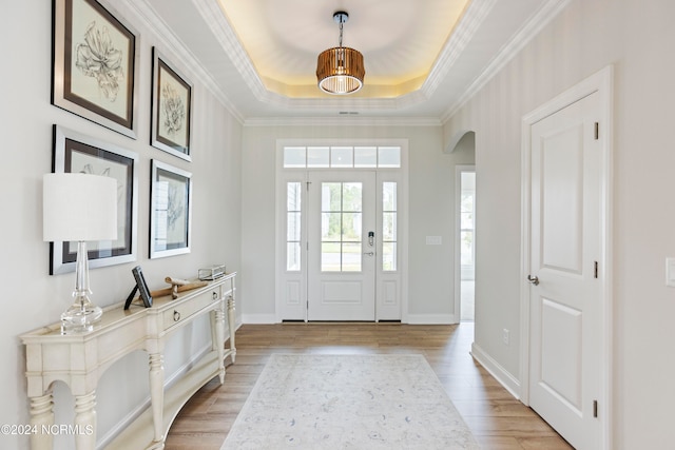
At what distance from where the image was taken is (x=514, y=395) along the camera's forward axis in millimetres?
2654

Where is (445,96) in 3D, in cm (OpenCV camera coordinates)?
(122, -145, 381)

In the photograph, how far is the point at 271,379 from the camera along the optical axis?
2914 millimetres

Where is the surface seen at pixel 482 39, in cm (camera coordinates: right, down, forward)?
(114, -146, 265)

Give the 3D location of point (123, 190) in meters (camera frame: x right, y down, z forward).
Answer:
(-1.32, -0.22, 2.09)

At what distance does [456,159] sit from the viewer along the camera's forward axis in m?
4.64

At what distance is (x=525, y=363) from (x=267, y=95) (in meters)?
3.69

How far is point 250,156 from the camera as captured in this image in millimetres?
4648

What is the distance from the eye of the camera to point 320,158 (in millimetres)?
4652

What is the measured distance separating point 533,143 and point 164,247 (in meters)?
2.85

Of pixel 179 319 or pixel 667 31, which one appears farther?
pixel 179 319

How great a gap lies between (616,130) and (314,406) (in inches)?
99.6

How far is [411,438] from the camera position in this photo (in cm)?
211

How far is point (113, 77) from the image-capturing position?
198cm

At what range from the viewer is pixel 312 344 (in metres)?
3.83

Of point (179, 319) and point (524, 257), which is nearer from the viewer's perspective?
point (179, 319)

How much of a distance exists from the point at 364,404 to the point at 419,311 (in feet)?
7.51

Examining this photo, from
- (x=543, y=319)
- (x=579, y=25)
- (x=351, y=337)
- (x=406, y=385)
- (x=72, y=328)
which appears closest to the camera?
(x=72, y=328)

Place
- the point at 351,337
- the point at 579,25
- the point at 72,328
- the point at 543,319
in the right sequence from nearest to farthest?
the point at 72,328, the point at 579,25, the point at 543,319, the point at 351,337

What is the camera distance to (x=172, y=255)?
8.81 feet

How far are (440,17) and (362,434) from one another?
3.26m

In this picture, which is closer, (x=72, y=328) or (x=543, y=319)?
(x=72, y=328)

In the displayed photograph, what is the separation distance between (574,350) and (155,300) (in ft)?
8.41
